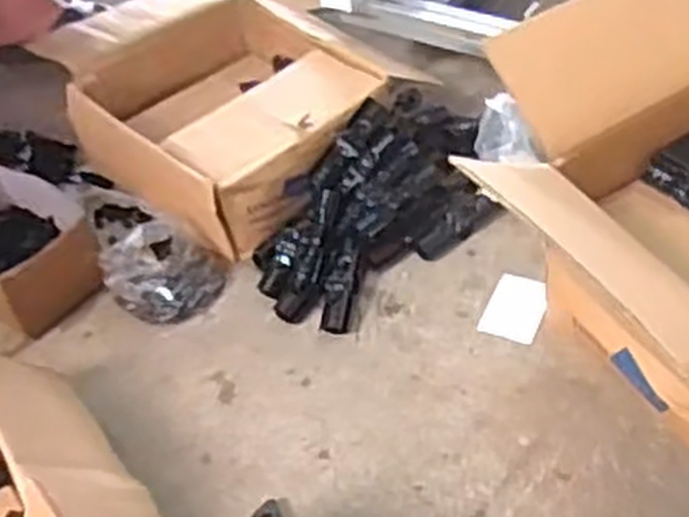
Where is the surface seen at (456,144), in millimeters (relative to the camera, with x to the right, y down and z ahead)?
(151, -153, 1319)

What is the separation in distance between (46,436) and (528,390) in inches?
19.39

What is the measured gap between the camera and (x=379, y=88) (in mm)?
1271

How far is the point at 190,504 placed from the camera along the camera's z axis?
3.388 ft

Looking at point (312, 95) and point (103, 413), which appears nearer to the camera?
point (103, 413)

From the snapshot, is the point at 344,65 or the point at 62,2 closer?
the point at 344,65

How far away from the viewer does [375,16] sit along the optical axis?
55.52 inches

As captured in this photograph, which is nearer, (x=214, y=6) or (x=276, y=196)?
(x=276, y=196)

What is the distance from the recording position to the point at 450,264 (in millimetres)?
1222

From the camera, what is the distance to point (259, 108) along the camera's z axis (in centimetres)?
128.5

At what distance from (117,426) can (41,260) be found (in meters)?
0.223

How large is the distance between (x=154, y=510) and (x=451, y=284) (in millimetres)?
432

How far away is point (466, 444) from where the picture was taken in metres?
1.034

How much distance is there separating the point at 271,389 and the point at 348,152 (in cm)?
31.1

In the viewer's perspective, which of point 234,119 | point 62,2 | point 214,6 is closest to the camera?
point 234,119

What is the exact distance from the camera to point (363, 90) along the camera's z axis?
1275mm

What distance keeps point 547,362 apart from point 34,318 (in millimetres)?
590

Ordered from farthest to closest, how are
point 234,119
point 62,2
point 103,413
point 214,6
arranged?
point 62,2 > point 214,6 > point 234,119 > point 103,413

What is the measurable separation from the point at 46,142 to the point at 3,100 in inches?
3.75

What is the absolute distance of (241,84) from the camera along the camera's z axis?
4.675 feet

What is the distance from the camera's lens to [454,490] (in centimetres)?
99.8

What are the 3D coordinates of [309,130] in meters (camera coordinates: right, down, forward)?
(-0.039, -0.156, 1.244)

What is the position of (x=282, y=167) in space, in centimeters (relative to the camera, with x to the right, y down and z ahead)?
(-7.0, -10.9, 122.8)
